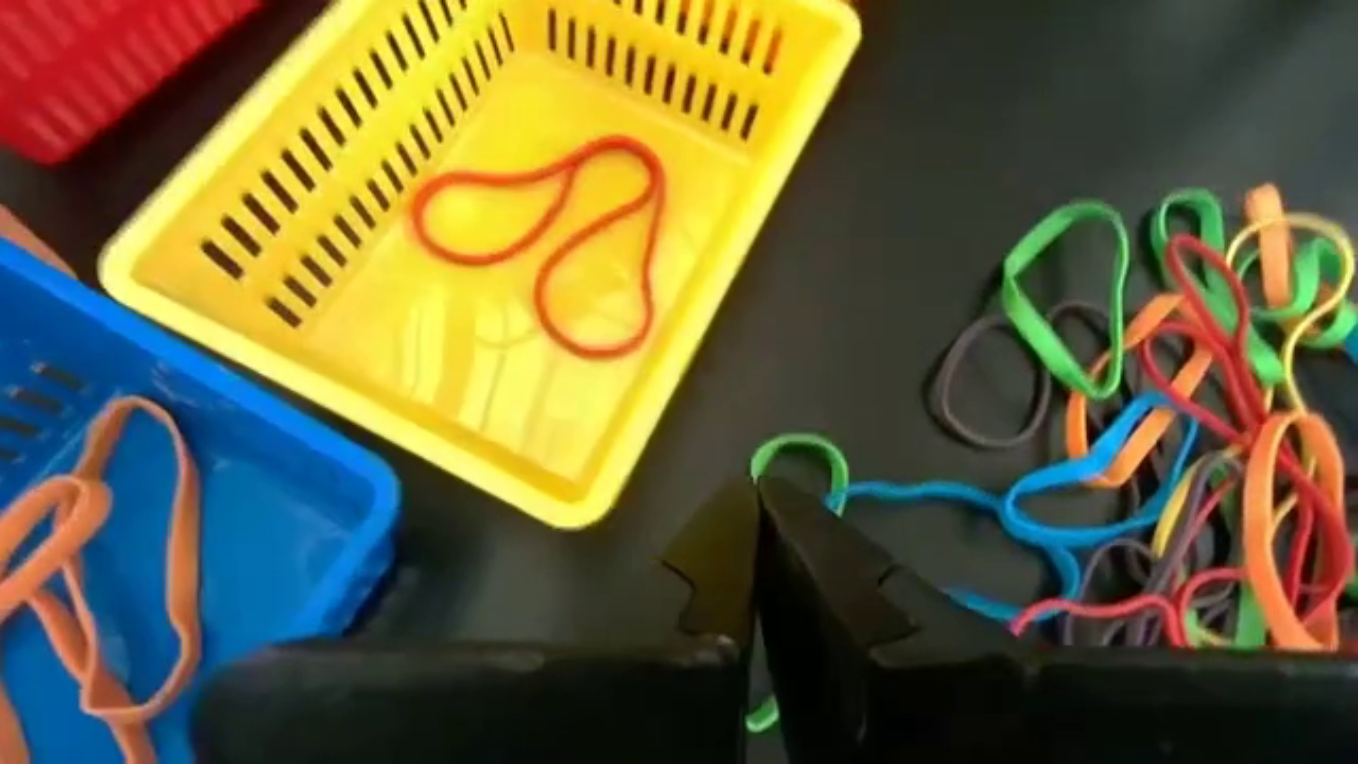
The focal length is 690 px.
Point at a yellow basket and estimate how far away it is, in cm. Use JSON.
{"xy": [266, 255], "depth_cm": 16.6}
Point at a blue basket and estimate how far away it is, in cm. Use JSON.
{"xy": [262, 569], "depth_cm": 17.0}
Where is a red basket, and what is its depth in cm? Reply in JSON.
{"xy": [92, 51], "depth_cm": 18.4}
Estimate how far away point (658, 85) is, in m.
0.219
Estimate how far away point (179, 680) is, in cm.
15.6
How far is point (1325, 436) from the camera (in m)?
0.202
